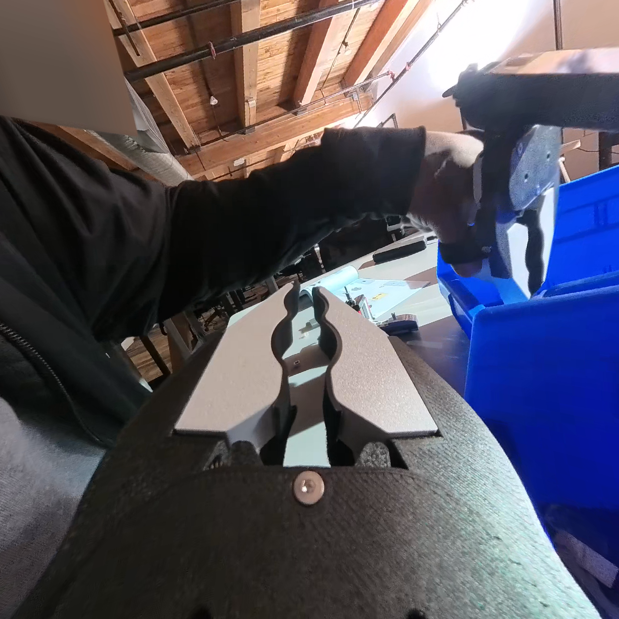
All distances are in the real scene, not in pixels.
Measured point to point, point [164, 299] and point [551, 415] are 33.1cm apart.
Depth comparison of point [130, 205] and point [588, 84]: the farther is point [130, 205].
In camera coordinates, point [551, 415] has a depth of 11.1cm.
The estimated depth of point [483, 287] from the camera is 30.4cm.
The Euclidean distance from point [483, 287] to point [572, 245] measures 8.5cm.
